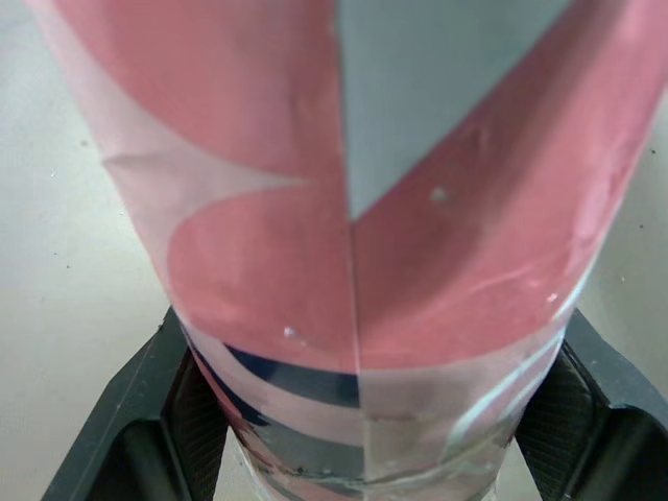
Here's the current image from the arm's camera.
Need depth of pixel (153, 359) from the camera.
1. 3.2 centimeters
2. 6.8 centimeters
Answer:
2
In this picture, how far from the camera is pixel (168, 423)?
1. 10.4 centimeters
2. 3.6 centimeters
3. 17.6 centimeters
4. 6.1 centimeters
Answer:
4
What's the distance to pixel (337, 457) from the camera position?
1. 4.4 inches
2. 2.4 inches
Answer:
2
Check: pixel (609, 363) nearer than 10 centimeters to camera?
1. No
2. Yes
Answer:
2
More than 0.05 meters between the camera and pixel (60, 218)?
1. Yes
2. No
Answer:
1
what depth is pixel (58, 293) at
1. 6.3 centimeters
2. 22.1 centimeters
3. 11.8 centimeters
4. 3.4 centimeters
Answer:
3
